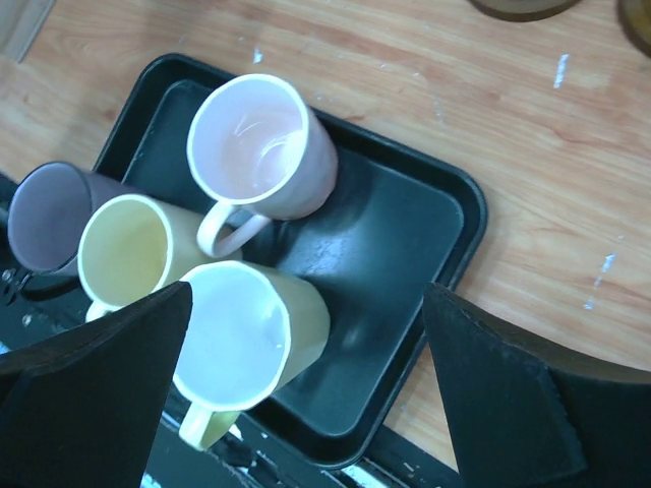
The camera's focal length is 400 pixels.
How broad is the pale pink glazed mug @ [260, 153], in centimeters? A grasp on the pale pink glazed mug @ [260, 153] requires a jaw opening of about 9.0 cm.
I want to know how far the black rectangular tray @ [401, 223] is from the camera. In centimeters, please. From where the picture was taken, the black rectangular tray @ [401, 223] is about 30.9 cm away.
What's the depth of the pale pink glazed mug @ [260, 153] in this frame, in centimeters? The pale pink glazed mug @ [260, 153] sits 31.6 cm from the camera.
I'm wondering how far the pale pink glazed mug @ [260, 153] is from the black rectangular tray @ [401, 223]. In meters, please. The distance from the black rectangular tray @ [401, 223] to the pale pink glazed mug @ [260, 153] is 0.124 m.
